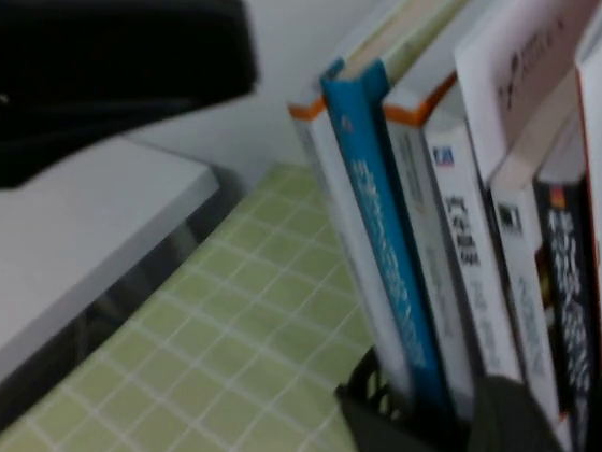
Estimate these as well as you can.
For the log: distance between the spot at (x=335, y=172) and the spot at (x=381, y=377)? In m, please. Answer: 0.157
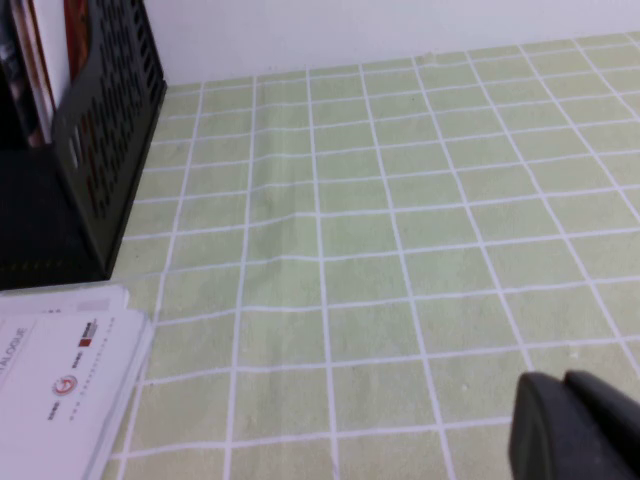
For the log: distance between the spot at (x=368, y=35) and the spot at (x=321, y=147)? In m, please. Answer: 0.120
